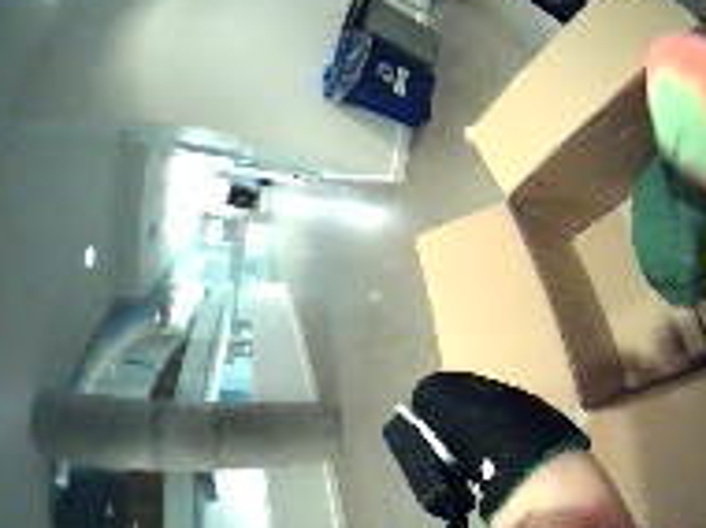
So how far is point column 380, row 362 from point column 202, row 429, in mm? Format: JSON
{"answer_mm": 1689}
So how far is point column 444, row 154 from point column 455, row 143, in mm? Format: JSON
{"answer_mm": 107}
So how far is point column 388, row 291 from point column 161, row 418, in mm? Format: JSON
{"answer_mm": 2249}
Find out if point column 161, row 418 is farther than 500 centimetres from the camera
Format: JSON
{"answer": false}
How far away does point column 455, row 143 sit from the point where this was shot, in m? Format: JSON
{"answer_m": 1.744}
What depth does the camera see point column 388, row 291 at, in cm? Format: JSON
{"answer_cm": 216.9}
